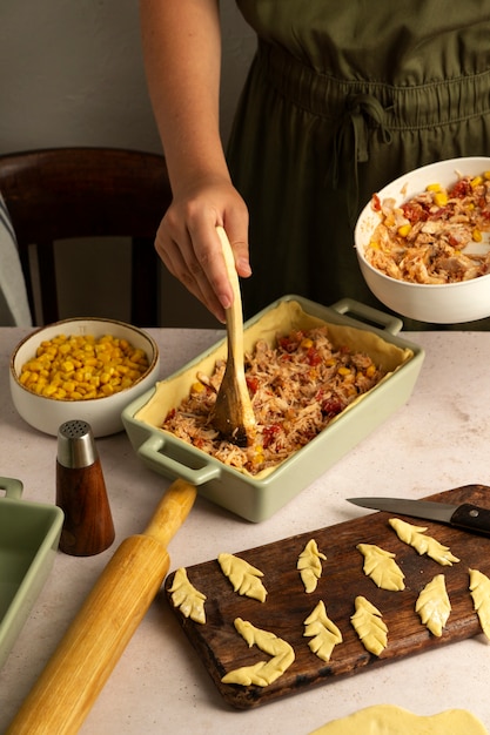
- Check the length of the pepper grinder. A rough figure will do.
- 0.1 meters
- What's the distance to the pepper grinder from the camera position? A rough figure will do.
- 1.2 meters
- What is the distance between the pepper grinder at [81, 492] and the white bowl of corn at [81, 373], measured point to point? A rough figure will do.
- 0.2 meters
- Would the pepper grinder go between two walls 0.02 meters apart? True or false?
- false
